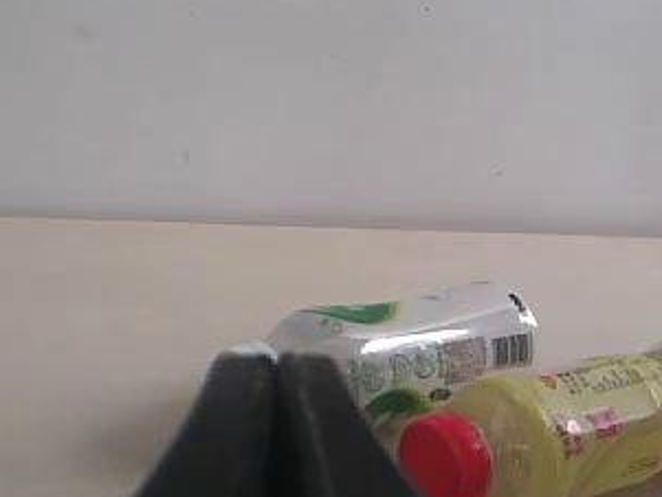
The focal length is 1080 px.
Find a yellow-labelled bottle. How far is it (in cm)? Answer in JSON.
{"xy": [520, 447], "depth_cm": 46.8}
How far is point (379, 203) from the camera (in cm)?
81.7
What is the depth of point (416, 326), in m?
0.529
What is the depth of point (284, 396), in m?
0.104
